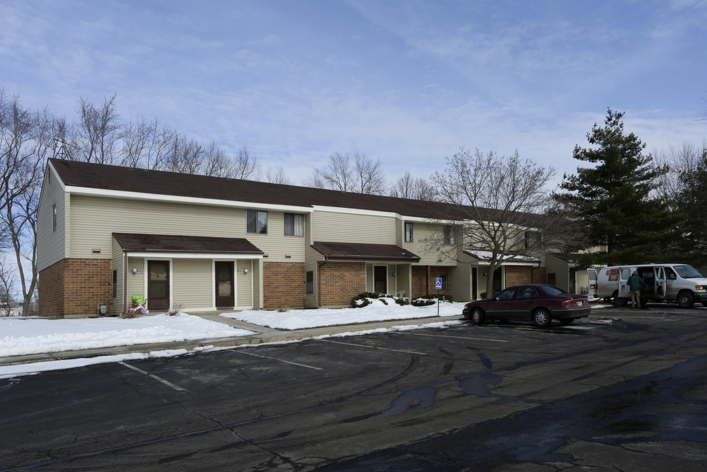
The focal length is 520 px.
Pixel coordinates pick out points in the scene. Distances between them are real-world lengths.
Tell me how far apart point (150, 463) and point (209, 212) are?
2046 cm

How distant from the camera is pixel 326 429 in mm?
6215

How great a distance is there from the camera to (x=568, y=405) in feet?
23.0

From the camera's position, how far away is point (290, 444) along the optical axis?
223 inches

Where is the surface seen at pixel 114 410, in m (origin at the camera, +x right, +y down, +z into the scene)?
(-3.48, 2.53, 7.52)

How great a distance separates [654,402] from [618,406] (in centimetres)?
58

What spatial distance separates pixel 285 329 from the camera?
17.2 meters

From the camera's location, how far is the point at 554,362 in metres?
10.6

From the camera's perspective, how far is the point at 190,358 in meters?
12.1

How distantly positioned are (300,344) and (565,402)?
27.6 feet

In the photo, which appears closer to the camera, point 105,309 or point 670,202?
point 105,309

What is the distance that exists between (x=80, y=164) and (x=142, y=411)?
818 inches

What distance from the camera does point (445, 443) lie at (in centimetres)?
549

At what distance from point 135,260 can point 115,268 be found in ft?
2.80

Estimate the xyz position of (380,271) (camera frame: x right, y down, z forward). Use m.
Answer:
(1.55, 2.09, 30.22)

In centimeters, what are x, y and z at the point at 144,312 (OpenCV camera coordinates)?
(-844, 308, 2081)

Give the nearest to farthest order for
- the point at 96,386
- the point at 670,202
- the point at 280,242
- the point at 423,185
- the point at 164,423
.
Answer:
the point at 164,423
the point at 96,386
the point at 280,242
the point at 670,202
the point at 423,185

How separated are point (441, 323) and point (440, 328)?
1214 millimetres

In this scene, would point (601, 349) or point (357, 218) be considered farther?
point (357, 218)

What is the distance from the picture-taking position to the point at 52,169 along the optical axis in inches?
939

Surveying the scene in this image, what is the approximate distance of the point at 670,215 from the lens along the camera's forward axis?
3294 centimetres

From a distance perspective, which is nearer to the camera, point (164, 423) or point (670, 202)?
point (164, 423)

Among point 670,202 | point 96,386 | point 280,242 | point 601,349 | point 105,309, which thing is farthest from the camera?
point 670,202
